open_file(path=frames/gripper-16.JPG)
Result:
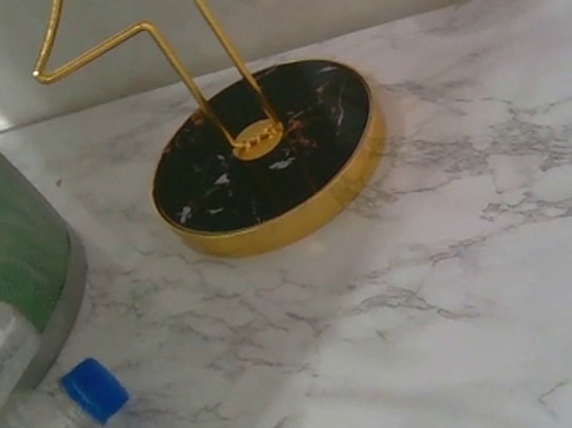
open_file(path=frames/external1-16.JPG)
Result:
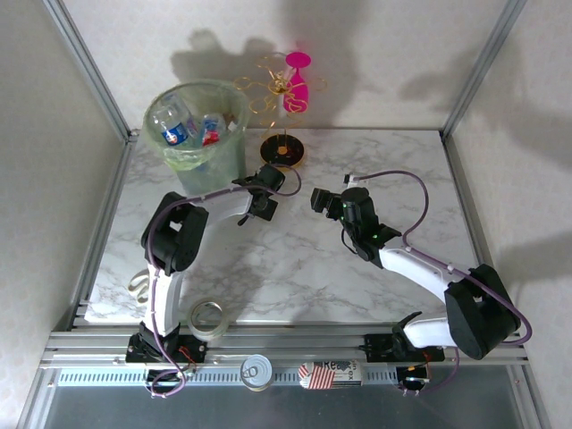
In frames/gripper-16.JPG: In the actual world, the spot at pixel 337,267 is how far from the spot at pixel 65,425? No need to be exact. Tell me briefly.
~17cm
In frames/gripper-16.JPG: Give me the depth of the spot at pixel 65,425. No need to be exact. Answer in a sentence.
The depth is 35cm.
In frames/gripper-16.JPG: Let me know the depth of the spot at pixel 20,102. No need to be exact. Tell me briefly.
61cm, roughly.
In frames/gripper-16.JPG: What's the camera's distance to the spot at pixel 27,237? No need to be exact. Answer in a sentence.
It's about 39cm away.
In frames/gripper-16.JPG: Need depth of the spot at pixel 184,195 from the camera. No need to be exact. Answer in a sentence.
The camera is 41cm from the spot at pixel 184,195.
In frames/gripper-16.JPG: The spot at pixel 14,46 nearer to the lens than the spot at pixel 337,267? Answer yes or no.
No.
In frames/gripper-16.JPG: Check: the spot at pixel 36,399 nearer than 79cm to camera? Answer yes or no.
Yes.
